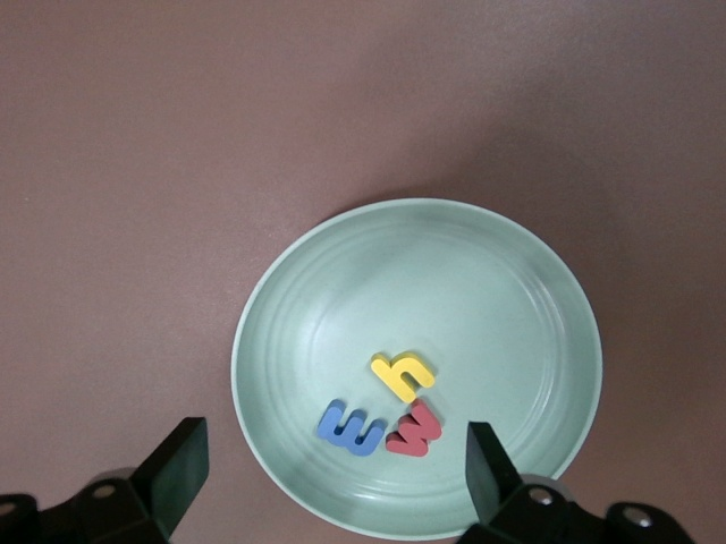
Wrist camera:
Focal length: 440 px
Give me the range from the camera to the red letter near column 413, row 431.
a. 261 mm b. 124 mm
a.
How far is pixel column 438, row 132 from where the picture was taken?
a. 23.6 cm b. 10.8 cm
a.
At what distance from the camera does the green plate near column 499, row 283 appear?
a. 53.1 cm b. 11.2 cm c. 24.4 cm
c.
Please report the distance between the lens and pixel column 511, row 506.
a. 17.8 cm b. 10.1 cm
b.
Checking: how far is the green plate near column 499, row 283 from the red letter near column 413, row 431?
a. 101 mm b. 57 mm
a.
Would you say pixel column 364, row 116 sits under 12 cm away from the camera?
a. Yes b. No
b.
